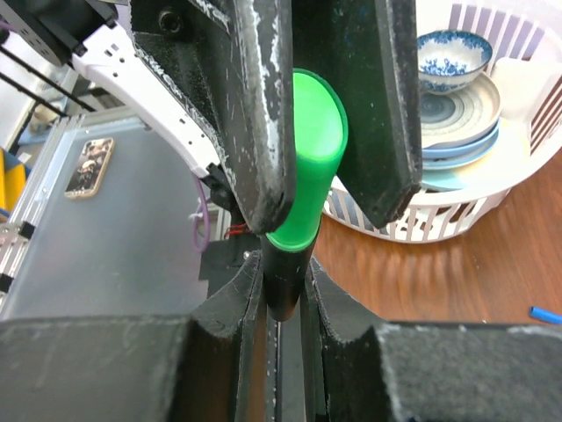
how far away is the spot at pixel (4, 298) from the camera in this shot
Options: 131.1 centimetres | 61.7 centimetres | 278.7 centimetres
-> 61.7 centimetres
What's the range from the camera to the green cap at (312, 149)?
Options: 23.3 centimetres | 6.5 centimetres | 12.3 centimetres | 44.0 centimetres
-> 6.5 centimetres
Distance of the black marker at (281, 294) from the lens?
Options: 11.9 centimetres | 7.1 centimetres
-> 11.9 centimetres
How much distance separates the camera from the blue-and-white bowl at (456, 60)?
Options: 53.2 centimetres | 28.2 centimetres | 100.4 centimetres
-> 53.2 centimetres
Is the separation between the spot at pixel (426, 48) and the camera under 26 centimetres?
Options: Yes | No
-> No
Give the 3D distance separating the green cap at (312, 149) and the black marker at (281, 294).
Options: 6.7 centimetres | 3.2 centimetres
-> 6.7 centimetres
